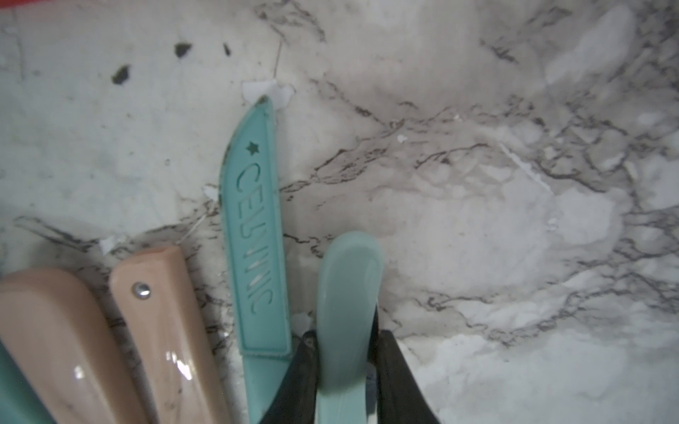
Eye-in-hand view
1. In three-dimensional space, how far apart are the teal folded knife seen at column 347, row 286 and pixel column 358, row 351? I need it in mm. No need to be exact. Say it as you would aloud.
Twenty-four millimetres
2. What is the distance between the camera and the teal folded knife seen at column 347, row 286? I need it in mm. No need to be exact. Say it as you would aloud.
Eighty-five millimetres
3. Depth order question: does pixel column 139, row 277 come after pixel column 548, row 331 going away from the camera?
No
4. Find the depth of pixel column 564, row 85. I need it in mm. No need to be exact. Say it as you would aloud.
Ninety-two millimetres
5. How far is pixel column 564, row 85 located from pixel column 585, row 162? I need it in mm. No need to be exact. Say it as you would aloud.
Thirty-two millimetres
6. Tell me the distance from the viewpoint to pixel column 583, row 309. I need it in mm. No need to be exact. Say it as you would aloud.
One hundred fifteen millimetres
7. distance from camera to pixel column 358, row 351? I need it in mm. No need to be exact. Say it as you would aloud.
Eighty-eight millimetres
